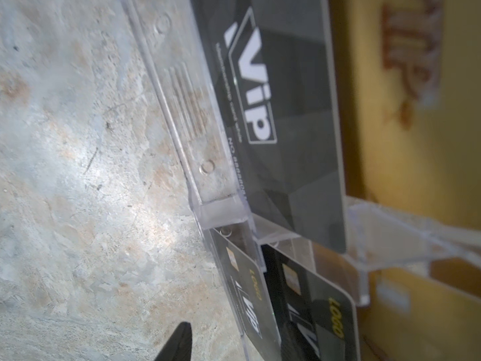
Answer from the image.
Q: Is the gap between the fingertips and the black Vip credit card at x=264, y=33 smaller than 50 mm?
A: no
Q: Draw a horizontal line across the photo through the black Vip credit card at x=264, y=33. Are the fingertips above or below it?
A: below
